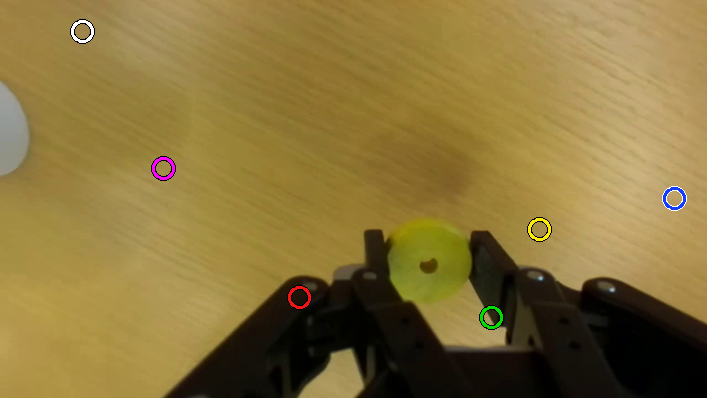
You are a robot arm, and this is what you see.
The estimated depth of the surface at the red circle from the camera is 11 cm.
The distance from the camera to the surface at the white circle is 21 cm.
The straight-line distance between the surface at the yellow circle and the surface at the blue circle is 6 cm.
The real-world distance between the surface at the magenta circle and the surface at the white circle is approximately 8 cm.
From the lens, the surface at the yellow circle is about 20 cm away.
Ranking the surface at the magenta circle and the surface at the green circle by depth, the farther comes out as the surface at the magenta circle.
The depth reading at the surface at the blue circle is 19 cm.
